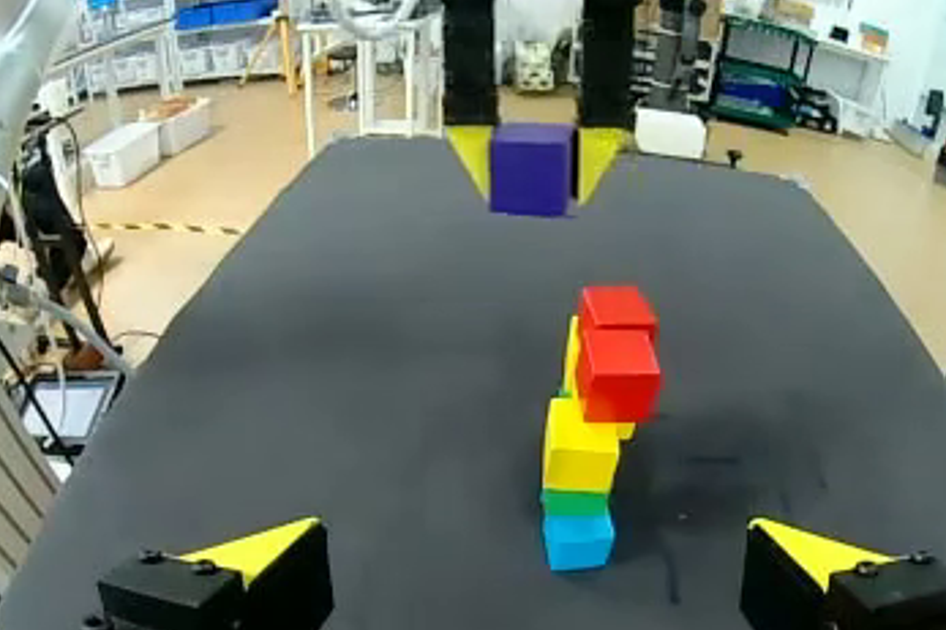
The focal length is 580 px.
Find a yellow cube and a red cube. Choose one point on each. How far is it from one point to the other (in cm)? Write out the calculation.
Yellow cube: pixel (579, 462), depth ≈ 24.7 cm
Red cube: pixel (614, 366), depth ≈ 23.9 cm
Offset in the image plane ≈ 4.5 cm
Depth offset = 24.7 - 23.9 = 0.8 cm
Straight-line distance = sqrt(offset in the image plane^2 + depth offset^2) = sqrt(4.5^2 + 0.8^2) = 4.6 cm
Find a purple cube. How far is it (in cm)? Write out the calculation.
Position in the image: (530, 154)
Edges: (531, 124), (531, 214)
Size in pixels = 214 - 124 = 90 px
True size ≈ 3.5 cm
Depth = focal length * true size / size in pixels = 580 * 3.5 / 90 = 22.6 cm
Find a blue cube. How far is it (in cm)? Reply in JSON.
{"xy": [579, 538], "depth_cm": 27.0}
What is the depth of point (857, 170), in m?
3.337
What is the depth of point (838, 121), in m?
3.983
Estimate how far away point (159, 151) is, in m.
2.480
